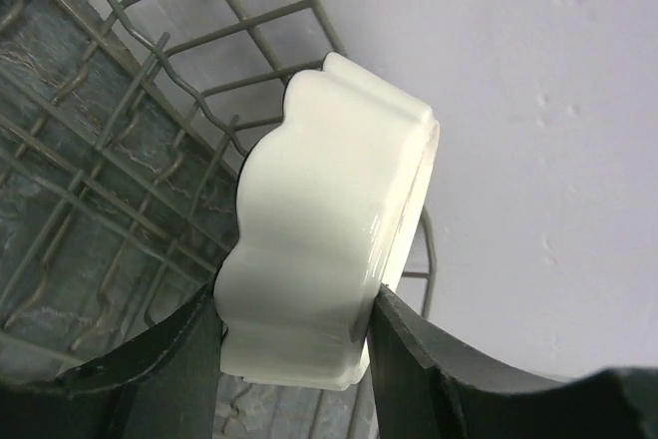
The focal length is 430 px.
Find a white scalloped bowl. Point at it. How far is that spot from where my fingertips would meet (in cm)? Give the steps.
Where the fingertips would meet: at (296, 289), depth ~ 15.0 cm
White scalloped bowl: at (333, 180), depth ~ 12.6 cm
Forward = object depth - fingertip depth = 12.6 - 15.0 = -2.4 cm
Right of the fingertips ~ 1.1 cm
Down from the fingertips ~ -3.4 cm
Total distance = sqrt(forward**2 + right**2 + down**2) = sqrt((-2.4)**2 + 1.1**2 + (-3.4)**2) = 4.3 cm
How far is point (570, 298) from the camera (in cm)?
33.0
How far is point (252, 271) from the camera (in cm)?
12.6
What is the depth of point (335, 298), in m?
0.13
